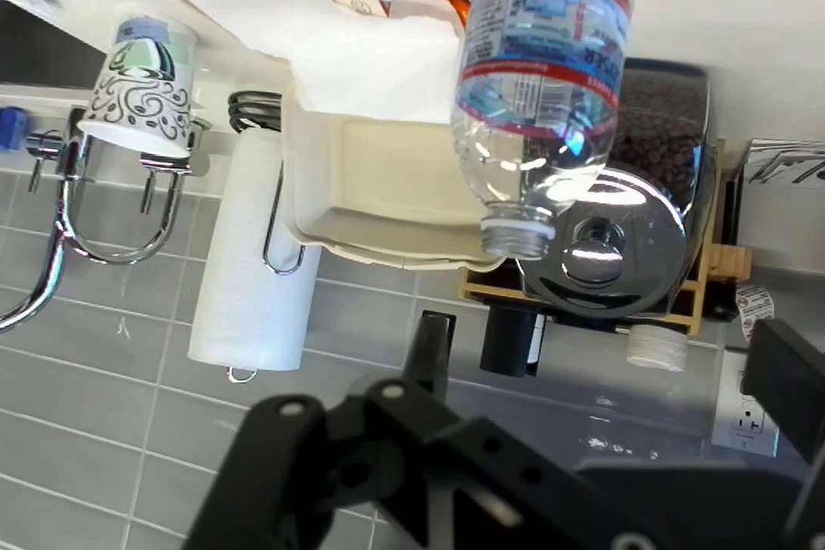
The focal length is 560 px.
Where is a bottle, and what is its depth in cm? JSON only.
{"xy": [535, 109], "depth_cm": 19.0}
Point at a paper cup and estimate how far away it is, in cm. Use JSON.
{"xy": [137, 113], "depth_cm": 48.2}
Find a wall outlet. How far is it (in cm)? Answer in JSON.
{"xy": [745, 428], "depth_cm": 63.5}
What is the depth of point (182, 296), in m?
0.879
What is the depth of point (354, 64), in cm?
42.5
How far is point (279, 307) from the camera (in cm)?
66.6
